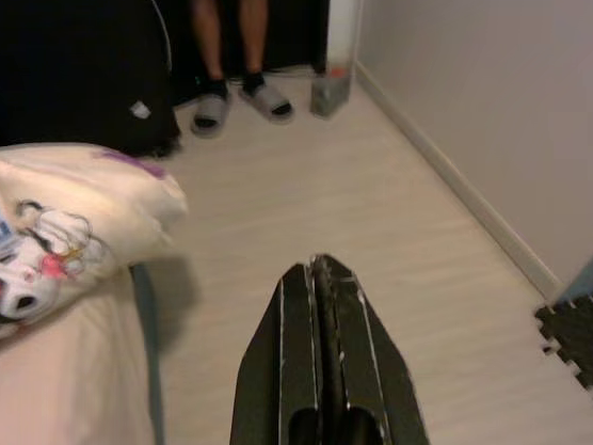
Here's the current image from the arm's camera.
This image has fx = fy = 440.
Prompt: Point to the bed, then give the depth in centimeters. (Use "skip" if it's out of view.)
Response: <36, 403>, 43.8 centimetres

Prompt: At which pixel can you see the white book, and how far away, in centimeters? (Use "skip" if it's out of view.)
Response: skip

Prompt: What distance is the spot at <410, 134> from the camera at? [centimeters]
Response: 136.5 centimetres.

Prompt: Which one's nearer, the spot at <78, 234> or the spot at <329, 372>?
Response: The spot at <329, 372>.

